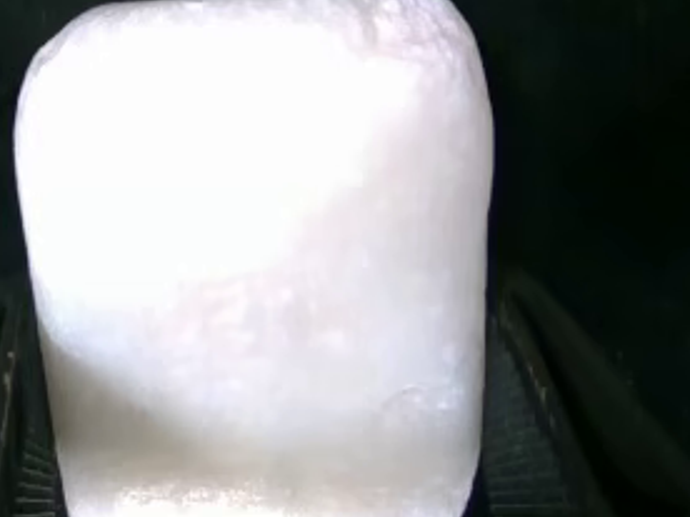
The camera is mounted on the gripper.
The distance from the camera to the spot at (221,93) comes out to 10.0 centimeters.
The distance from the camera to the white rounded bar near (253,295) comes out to 10.4 centimeters.
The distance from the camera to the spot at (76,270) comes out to 10.3 centimeters.
